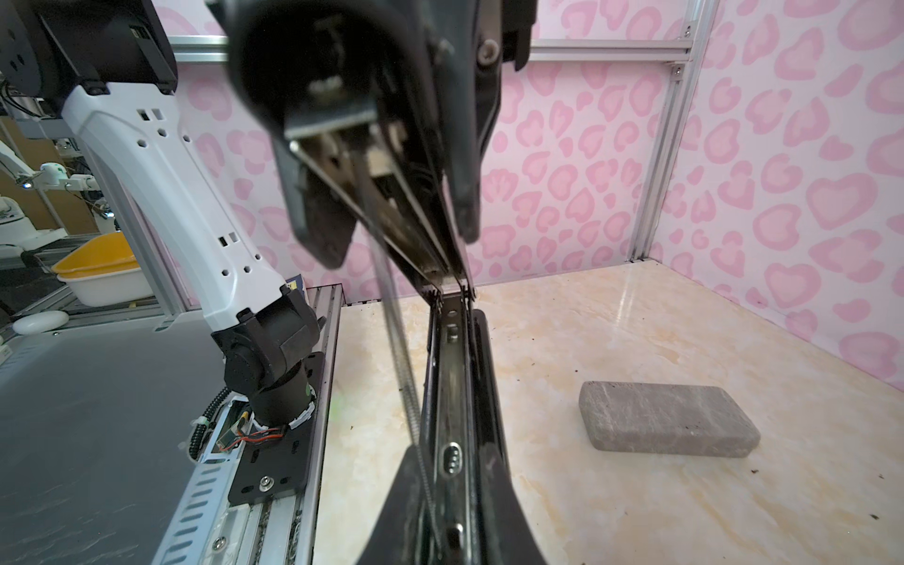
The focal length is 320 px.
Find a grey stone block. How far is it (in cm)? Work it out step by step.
Location: (667, 420)
Endpoints: (667, 454), (671, 384)
Apparent span = √((671 - 667)² + (454 - 384)²) = 70 px
Actual span ≈ 7.2 cm
Distance = focal length · actual span / apparent span = 320 · 7.2 / 70 = 32.9 cm
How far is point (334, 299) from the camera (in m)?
0.62
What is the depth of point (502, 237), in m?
0.72
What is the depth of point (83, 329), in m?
0.56
